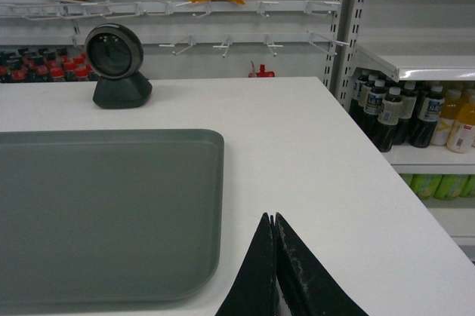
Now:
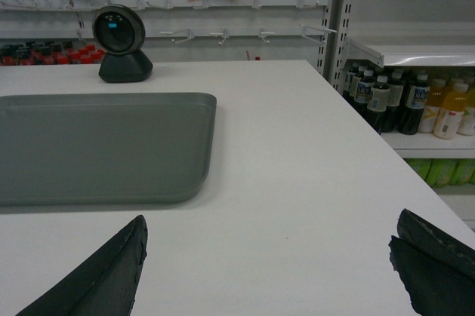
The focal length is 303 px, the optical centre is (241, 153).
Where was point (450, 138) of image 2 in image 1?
[464, 152]
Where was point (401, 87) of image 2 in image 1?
[414, 98]
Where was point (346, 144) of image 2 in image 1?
[374, 200]
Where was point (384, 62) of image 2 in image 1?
[399, 77]
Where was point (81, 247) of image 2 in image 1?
out of view
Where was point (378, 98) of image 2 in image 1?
[390, 111]
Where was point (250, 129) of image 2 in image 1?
[262, 177]
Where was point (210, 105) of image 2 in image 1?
[216, 145]
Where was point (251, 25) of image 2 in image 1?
[256, 31]
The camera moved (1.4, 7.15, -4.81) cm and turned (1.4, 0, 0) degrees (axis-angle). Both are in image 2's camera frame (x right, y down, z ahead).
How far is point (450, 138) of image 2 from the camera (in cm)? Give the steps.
Match in image 1: (464, 152)
Lens distortion: small
With the camera's turn undone = (464, 152) rotated by (-1.4, 0, 0) degrees = (464, 159)
Disparity in y = 159 − 138 = 21 px
Pixels from centre = 159 − 153 = 6 px
Depth = (focal length × move down − pixels from centre × move ahead) / disparity = (303 × 7.15 − 6 × (-4.81)) / 21 = (2166.45 − (-28.86)) / 21 = 2195.31 / 21 = 104.5 cm
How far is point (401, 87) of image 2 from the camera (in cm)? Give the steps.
Match in image 1: (414, 98)
Lens distortion: small
With the camera's turn undone = (414, 98) rotated by (-1.4, 0, 0) degrees = (413, 106)
Disparity in y = 106 − 87 = 19 px
Pixels from centre = 106 − 153 = -47 px
Depth = (focal length × move down − pixels from centre × move ahead) / disparity = (303 × 7.15 − (-47) × (-4.81)) / 19 = (2166.45 − 226.07) / 19 = 1940.38 / 19 = 102.1 cm
